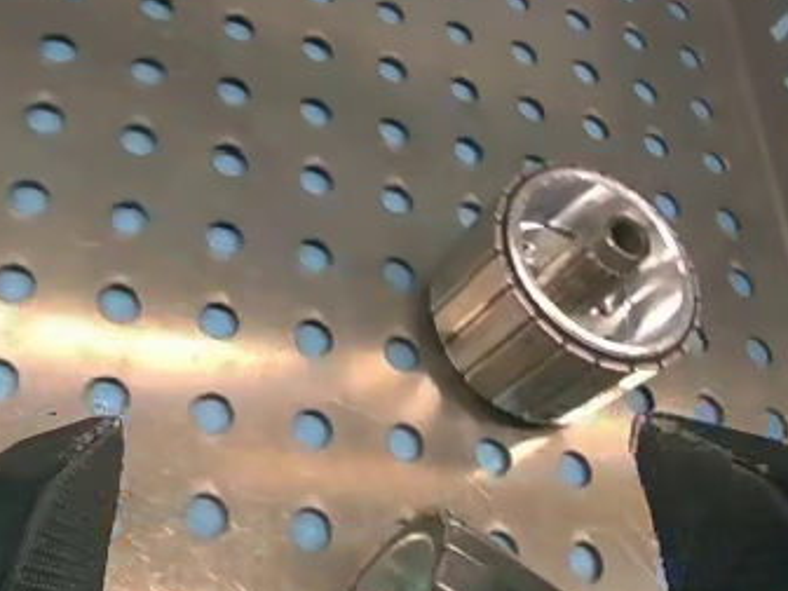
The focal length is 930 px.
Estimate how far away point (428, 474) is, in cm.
16.4
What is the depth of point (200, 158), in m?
0.18
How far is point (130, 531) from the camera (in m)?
0.14
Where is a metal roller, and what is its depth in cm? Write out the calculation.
Position in the image: (566, 294)
Edge pixels: (462, 372), (660, 218)
Apparent size = √((660 - 462)² + (372 - 218)²) = 251 px
True size ≈ 4.4 cm
Distance = focal length × true size / apparent size = 930 × 4.4 / 251 = 16.3 cm
